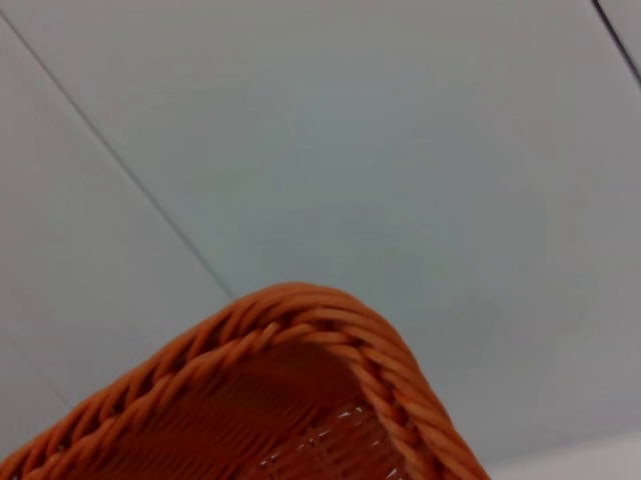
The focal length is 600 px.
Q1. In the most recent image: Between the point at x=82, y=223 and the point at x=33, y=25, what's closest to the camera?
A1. The point at x=33, y=25 is in front.

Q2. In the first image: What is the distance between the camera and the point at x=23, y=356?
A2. Looks like 76.2cm.

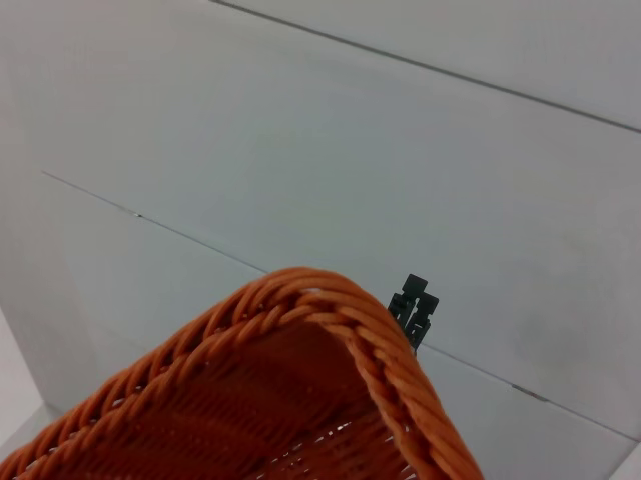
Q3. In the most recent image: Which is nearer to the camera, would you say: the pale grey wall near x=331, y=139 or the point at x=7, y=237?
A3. That would be the pale grey wall near x=331, y=139.

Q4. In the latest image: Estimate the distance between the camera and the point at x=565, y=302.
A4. About 65.7cm.

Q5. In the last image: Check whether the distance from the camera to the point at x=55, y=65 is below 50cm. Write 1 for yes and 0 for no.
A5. 0

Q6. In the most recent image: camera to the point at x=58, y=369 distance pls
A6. 139.0cm or so.

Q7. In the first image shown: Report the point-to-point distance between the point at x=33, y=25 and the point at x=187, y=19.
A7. That's roughly 14.6cm.

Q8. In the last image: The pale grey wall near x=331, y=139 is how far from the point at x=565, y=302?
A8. Roughly 31.0cm.

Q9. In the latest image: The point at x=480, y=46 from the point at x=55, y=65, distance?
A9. About 56.4cm, straight-line.

